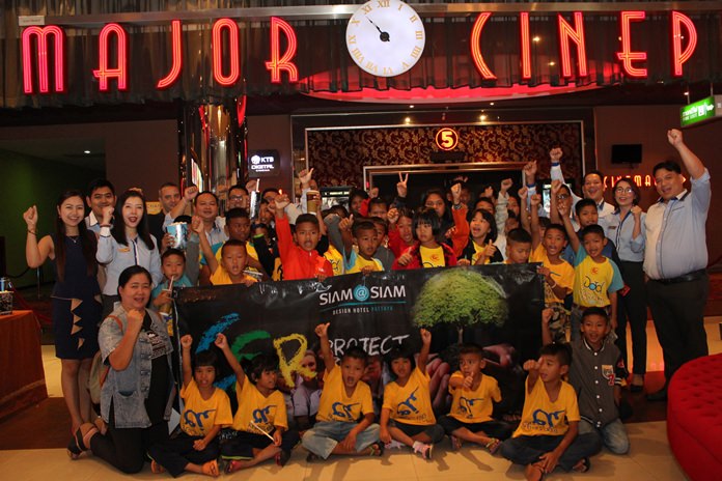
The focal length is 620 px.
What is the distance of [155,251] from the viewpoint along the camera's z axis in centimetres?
430

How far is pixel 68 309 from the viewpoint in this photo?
412 centimetres

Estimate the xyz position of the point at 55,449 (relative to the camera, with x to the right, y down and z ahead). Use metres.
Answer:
(-2.03, 1.39, 4.14)

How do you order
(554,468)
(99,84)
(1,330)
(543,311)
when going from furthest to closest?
(99,84)
(1,330)
(543,311)
(554,468)

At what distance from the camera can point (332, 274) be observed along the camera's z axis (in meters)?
4.37

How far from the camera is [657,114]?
1116cm

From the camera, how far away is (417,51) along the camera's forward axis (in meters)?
6.24

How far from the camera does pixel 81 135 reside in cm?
1110

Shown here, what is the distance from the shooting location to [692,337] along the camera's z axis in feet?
14.3

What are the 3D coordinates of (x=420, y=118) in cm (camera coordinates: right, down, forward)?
(102, -209, 1070)

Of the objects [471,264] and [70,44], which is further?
[70,44]

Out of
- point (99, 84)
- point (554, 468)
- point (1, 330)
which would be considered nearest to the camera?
point (554, 468)

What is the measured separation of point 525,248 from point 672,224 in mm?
1048

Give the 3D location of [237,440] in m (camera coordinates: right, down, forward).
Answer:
(-0.74, 1.19, 3.71)

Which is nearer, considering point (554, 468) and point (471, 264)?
point (554, 468)

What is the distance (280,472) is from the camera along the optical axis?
3562 millimetres

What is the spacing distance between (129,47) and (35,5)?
1.29 meters

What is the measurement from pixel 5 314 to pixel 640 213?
512 centimetres

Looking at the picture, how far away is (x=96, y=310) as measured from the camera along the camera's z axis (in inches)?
165

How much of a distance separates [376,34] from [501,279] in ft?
10.3

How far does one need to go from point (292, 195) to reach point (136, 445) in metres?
7.26

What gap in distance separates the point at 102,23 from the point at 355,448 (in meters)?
4.95

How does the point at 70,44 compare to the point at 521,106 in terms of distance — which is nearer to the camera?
the point at 70,44
